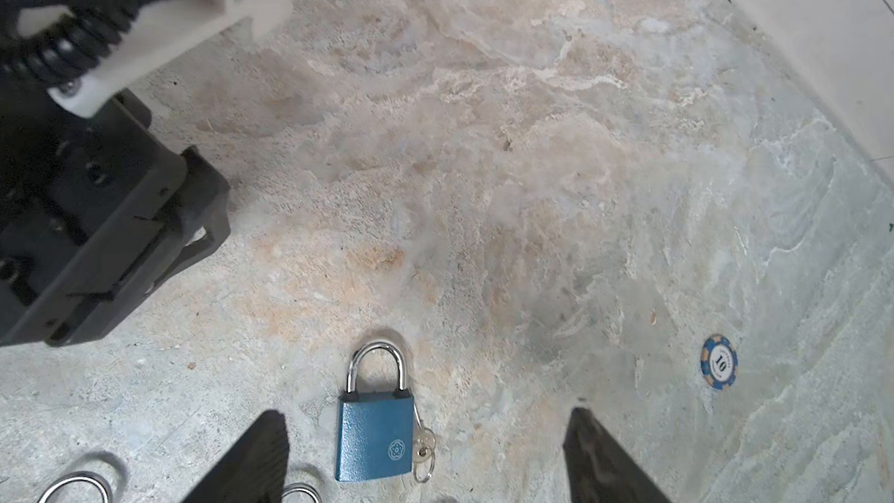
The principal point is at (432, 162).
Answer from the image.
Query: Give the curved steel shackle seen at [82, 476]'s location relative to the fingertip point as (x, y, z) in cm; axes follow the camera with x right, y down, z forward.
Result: (-16.0, 7.4, 10.5)
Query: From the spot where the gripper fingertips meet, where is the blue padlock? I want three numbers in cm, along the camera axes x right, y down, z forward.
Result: (-2.3, 6.3, 14.0)
